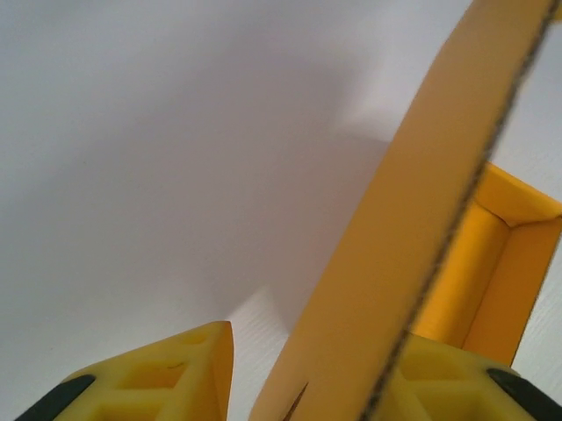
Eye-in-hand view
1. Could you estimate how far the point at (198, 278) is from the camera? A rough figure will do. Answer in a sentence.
The point at (198, 278) lies at roughly 21 cm from the camera.
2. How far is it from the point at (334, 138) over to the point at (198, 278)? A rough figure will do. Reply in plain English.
Straight-line distance, the point at (334, 138) to the point at (198, 278): 13 cm.
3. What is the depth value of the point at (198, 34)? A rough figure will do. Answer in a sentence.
The picture puts the point at (198, 34) at a depth of 25 cm.
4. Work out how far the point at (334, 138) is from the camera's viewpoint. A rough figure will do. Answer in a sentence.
The distance between the lens and the point at (334, 138) is 24 cm.
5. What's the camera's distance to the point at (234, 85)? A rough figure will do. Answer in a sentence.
The distance from the camera to the point at (234, 85) is 24 cm.
